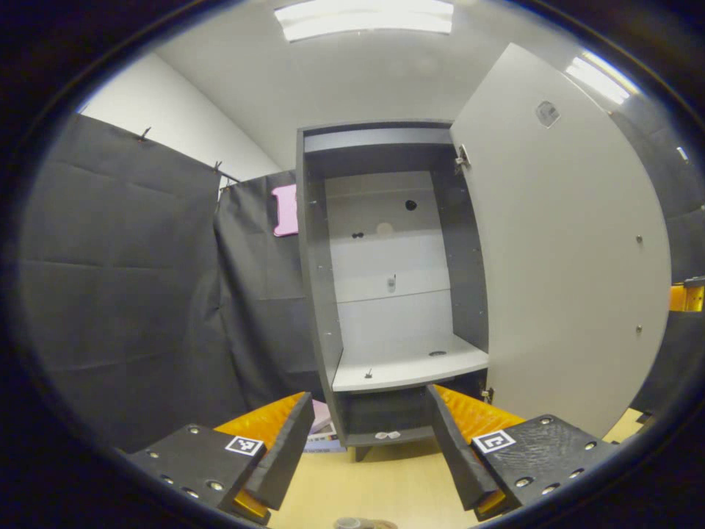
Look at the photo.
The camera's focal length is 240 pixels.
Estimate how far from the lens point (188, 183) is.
41.4 inches
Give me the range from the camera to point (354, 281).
30.1 inches
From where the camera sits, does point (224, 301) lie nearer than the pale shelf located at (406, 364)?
no
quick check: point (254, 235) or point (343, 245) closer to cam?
point (343, 245)
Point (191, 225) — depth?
41.9 inches
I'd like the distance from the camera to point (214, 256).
47.8 inches
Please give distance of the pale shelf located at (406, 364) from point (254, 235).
43.9 inches
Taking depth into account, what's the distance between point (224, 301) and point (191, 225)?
20.4 inches
